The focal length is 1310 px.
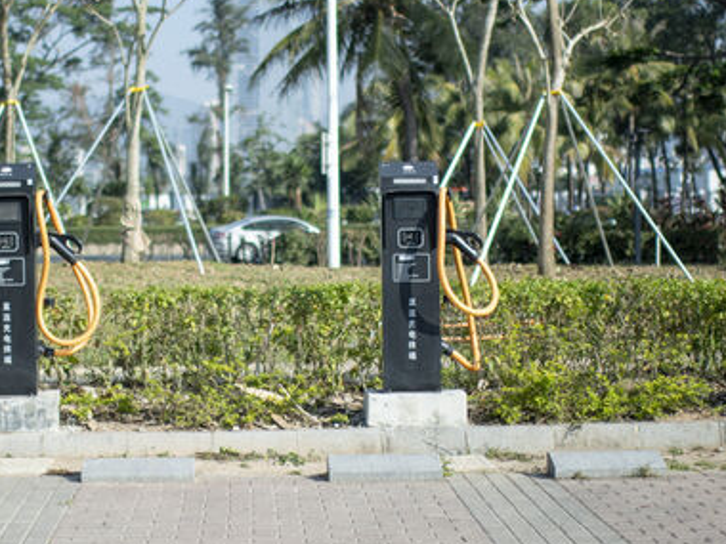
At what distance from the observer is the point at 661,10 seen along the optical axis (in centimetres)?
4611

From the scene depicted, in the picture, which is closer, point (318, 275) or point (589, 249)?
point (318, 275)

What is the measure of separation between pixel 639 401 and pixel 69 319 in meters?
4.00

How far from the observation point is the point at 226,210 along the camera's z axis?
44495 millimetres

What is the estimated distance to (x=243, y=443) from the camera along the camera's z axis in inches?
333

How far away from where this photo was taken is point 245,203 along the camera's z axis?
59994 millimetres

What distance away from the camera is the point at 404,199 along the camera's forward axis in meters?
8.67

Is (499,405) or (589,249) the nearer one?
(499,405)

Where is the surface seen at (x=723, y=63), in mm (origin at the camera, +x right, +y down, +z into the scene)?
(6570, -3834, 24653)

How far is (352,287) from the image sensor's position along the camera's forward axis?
983 cm

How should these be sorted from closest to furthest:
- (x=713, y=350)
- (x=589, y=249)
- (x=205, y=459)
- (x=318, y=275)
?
(x=205, y=459)
(x=713, y=350)
(x=318, y=275)
(x=589, y=249)

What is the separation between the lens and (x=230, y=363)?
9.26 meters

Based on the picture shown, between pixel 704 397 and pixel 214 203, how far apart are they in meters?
37.4

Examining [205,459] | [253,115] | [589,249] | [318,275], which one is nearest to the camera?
[205,459]

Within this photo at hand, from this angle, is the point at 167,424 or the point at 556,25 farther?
the point at 556,25

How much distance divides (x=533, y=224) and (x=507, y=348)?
14437 millimetres

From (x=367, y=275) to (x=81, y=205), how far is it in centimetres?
3771

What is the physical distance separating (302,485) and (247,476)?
1.34 ft

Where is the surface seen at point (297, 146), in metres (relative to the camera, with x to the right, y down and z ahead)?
(-2.99, -5.68, 58.87)

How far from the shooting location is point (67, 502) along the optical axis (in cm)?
720

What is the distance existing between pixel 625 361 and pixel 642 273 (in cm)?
938

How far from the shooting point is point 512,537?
660 centimetres

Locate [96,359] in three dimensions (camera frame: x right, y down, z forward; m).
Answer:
(-1.94, 0.64, 9.43)
